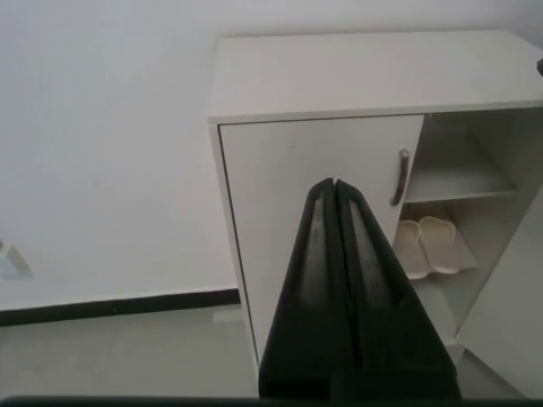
Input: Which is farther out, the spot at pixel (233, 28) or the spot at pixel (106, 131)? Format: JSON
Output: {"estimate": "spot at pixel (106, 131)"}
Input: Of the spot at pixel (531, 162) and the spot at pixel (195, 357), which lies nearer to the camera? Format: JSON
Output: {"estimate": "spot at pixel (531, 162)"}
Input: I'd like the distance from the camera to the spot at pixel (518, 75). Report lengths in centimetres. Format: JSON
Output: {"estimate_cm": 49.3}
Input: From where this photo was taken, how far away is the spot at pixel (16, 372)? Report lengths in centimetres. Format: JSON
Output: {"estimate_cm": 101.9}
Input: What's the depth of the spot at pixel (153, 148) in this frame? Report lengths in centimetres. Format: JSON
Output: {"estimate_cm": 76.3}
Input: Distance from the spot at pixel (195, 357) to the spot at pixel (233, 28)? Report lengths in centimetres. Format: JSON
Output: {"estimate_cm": 81.9}
Input: Give an estimate of the distance between the spot at pixel (531, 162) and the spot at pixel (106, 131). Report lengths in centimetres. Format: JSON
Output: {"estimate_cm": 76.9}
